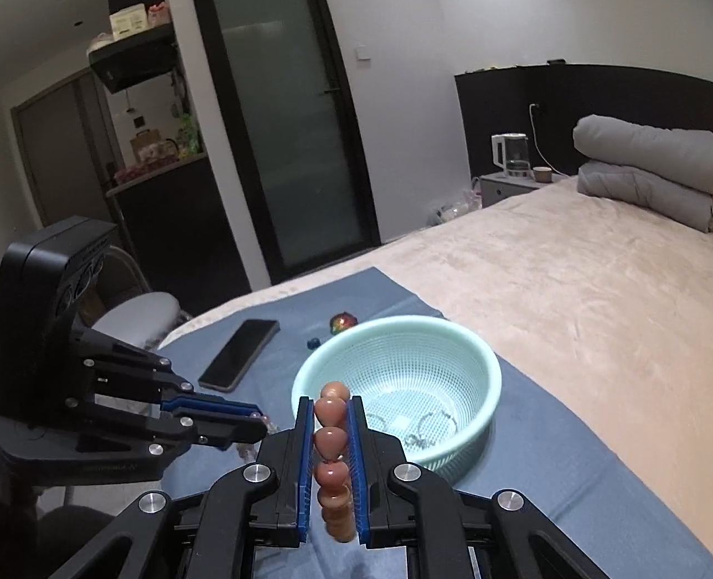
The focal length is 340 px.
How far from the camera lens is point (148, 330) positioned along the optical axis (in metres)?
0.87

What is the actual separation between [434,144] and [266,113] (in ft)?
3.44

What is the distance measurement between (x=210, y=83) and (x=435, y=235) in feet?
4.28

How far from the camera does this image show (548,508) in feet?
0.74

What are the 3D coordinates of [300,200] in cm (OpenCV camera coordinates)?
(-28.7, -47.3, 173.4)

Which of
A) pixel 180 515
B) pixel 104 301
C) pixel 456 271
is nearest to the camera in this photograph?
pixel 180 515

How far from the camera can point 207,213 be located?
1529 mm

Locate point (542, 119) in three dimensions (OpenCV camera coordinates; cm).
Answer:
(102.3, -93.9, 149.3)

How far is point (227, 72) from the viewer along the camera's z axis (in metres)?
1.32

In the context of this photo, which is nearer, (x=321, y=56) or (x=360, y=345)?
(x=360, y=345)

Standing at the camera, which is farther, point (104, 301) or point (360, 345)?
point (104, 301)

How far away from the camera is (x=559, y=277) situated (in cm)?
57.2

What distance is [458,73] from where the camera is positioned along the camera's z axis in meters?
1.87

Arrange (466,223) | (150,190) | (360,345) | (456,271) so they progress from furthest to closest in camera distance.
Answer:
(150,190) → (466,223) → (456,271) → (360,345)

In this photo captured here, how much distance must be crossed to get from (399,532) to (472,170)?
2406mm

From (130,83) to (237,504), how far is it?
255.0 centimetres

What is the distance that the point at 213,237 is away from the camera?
1.58 meters

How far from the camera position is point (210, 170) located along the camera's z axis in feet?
4.81

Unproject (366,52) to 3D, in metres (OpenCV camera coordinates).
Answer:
(0.089, -1.334, 1.582)

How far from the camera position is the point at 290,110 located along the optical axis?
5.067 feet

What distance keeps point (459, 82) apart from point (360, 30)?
0.74 m

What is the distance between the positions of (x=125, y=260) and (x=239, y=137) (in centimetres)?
80.4

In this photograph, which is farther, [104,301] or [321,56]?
[104,301]
